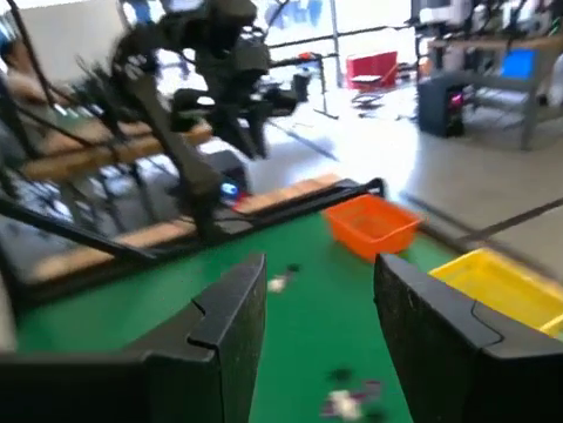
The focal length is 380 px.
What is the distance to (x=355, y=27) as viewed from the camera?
14.598 feet

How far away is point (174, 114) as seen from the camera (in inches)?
19.31

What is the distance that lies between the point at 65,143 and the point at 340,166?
228.2 centimetres

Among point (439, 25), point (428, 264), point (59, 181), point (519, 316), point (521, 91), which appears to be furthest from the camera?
point (439, 25)

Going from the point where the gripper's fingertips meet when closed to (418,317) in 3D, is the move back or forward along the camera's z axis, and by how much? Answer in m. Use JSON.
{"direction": "back", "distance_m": 0.031}

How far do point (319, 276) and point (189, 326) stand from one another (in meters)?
0.603

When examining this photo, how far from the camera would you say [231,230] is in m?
0.807

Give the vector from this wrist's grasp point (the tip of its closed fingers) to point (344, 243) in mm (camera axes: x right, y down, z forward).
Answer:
(108, 44, 627)

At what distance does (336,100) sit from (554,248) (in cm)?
333.8

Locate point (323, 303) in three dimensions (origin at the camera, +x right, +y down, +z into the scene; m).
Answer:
(0.065, 0.143, 0.594)

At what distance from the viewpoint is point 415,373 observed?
80mm

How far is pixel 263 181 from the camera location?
323.2cm

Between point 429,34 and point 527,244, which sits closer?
point 527,244

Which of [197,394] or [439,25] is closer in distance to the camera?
[197,394]

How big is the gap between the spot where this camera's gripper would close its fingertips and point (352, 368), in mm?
418

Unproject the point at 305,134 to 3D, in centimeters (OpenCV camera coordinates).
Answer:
(28.0, -87.8, 436.8)

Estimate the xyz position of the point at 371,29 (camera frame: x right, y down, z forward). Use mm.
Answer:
(1072, -2157, 4488)

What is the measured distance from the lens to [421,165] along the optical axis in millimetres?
3197

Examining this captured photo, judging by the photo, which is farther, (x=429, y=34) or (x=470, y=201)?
(x=429, y=34)

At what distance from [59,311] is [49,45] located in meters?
3.355

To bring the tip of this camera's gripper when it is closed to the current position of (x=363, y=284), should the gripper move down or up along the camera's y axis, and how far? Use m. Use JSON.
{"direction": "down", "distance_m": 0.101}

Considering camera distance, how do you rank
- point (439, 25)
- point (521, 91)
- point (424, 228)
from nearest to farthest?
point (424, 228), point (521, 91), point (439, 25)

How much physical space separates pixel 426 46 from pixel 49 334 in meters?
4.335

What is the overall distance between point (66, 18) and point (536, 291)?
3.866m

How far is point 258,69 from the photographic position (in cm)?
48.6

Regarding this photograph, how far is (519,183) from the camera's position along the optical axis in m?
2.660

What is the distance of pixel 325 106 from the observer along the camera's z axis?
15.722 feet
